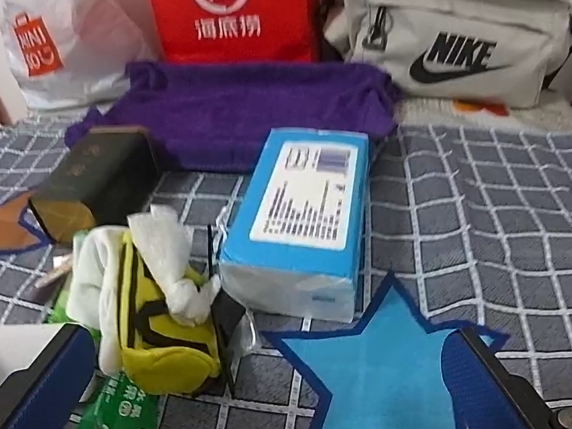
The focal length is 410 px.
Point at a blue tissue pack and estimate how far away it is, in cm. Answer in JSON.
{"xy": [291, 246], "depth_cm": 26.3}
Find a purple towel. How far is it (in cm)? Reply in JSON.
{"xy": [211, 117], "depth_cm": 50.8}
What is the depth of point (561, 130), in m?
0.45
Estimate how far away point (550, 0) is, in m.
0.40
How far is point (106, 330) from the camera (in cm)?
23.0
